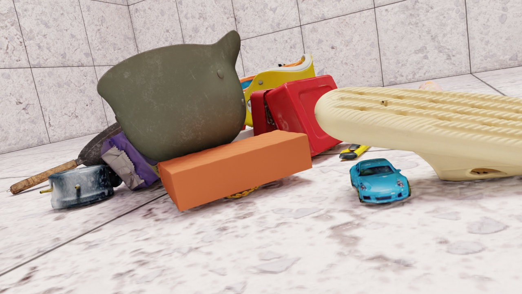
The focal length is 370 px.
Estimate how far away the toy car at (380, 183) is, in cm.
38.5
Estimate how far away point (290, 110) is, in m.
0.575
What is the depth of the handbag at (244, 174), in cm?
48.3
